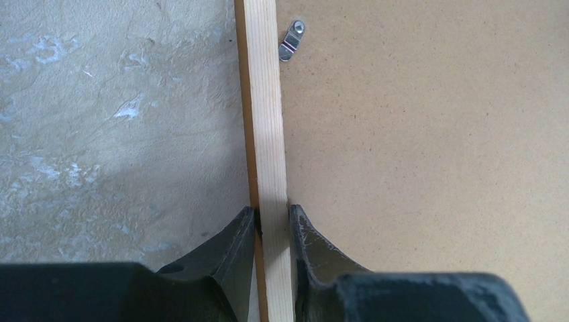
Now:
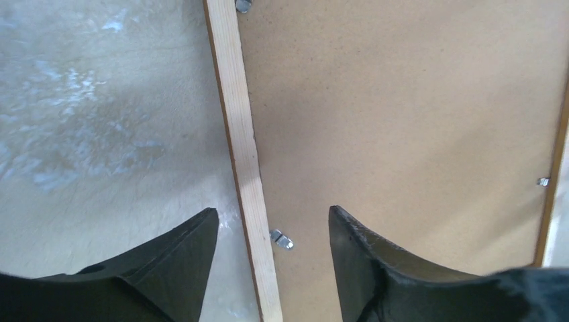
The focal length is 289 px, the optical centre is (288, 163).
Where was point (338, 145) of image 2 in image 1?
[379, 232]
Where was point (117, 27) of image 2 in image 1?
[132, 114]
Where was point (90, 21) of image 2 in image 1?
[101, 108]
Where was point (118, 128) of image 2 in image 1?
[124, 231]
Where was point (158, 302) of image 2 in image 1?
on the gripper
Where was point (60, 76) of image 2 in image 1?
[58, 173]
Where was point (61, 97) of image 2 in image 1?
[57, 198]
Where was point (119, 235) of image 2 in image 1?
out of view
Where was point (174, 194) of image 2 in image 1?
hidden
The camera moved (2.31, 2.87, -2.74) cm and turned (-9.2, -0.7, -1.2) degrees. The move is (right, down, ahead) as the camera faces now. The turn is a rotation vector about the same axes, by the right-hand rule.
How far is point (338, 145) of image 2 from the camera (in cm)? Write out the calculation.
Match in image 1: (379, 232)
Lens distortion: small
Corrected for the turn = (379, 232) rotated by (9.2, 0.7, 1.2) degrees = (380, 186)
Disparity in x = 380 − 338 = 42 px
Pixels from centre = 380 − 288 = 92 px
Depth = (focal length × move right − pixels from centre × move ahead) ÷ disparity = (289 × 2.31 − 92 × (-2.74)) ÷ 42 = (667.59 − (-252.08)) ÷ 42 = 919.67 ÷ 42 = 21.9 cm
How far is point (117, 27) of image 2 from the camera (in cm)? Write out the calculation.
Match in image 1: (132, 114)
Lens distortion: small
Corrected for the turn = (132, 114) rotated by (9.2, 0.7, 1.2) degrees = (132, 62)
Disparity in y = 62 − 27 = 35 px
Pixels from centre = 62 − 163 = -101 px
Depth = (focal length × move down − pixels from centre × move ahead) ÷ disparity = (289 × 2.87 − (-101) × (-2.74)) ÷ 35 = (829.43 − 276.74) ÷ 35 = 552.69 ÷ 35 = 15.8 cm
